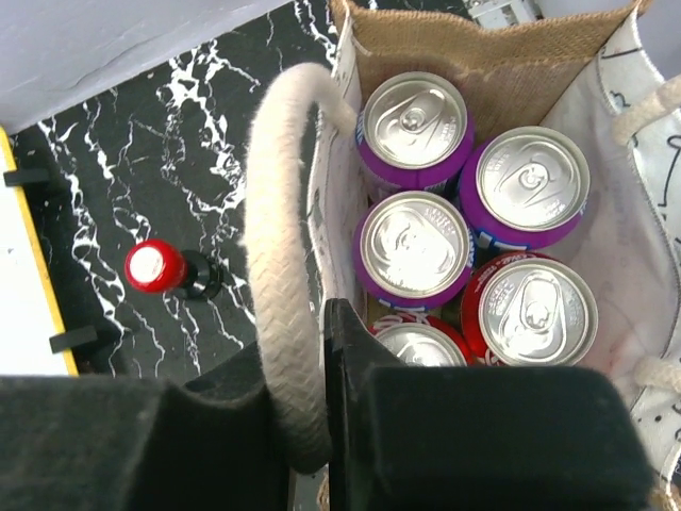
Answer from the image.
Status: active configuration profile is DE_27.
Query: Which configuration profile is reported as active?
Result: DE_27
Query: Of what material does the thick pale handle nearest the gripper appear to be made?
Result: It appears to be made of braided rope.
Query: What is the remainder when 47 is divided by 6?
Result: The remainder is 5.
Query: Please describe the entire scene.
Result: An open bag with thick pale rope handles holds several purple and red drink cans. It stands on a black surface with white veining, beside a small upright object with a red top. Dark gripper parts extend into the view from the bottom, and a white panel with a yellow edge is visible at the left.
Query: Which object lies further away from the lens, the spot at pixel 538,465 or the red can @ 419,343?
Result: The red can @ 419,343, I'd say.
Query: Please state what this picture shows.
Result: The picture shows an open bag of drink cans on a dark marbled surface, viewed from above past a dark gripper.
